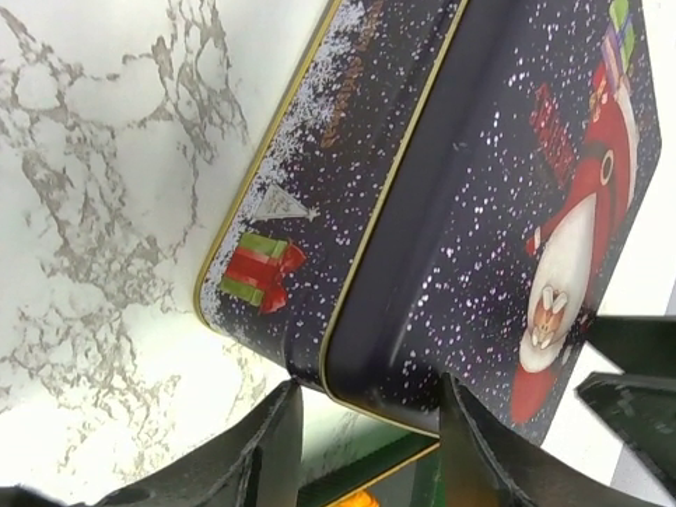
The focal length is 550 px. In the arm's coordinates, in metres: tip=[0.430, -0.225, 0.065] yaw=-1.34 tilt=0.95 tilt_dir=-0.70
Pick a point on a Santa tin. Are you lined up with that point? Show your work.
Santa tin: at (442, 231)
Where the gripper would land if lowered vertically: (368, 392)
Offset right in the image ~ 0.006 m
Offset up in the image ~ 0.045 m
Image right, in the arm's axes = (cos(yaw), sin(yaw)) = (cos(-1.34), sin(-1.34)) = (0.229, -0.973)
Image up, in the arm's axes = (-sin(yaw), cos(yaw)) = (0.973, 0.229)
Move = offset right * image right + offset up * image up = 0.006 * (0.229, -0.973) + 0.045 * (0.973, 0.229) = (0.045, 0.004) m
Goal = tip + move = (0.430, -0.225) + (0.045, 0.004) = (0.475, -0.221) m
Distance to move = sqrt(0.045**2 + 0.004**2) = 0.045 m
Lined up (within 0.02 m)? 0.045 >= 0.02, so no
